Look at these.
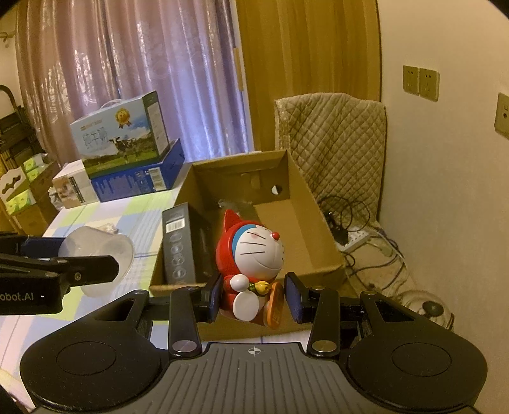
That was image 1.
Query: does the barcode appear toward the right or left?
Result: left
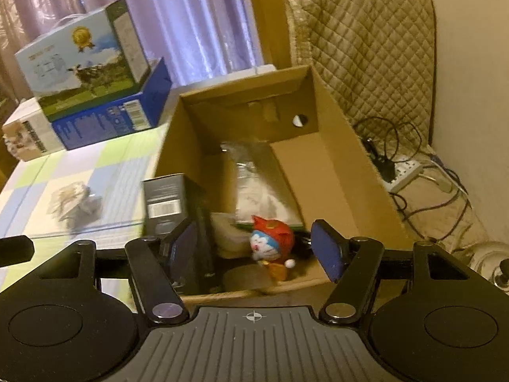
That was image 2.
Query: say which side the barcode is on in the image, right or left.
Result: left
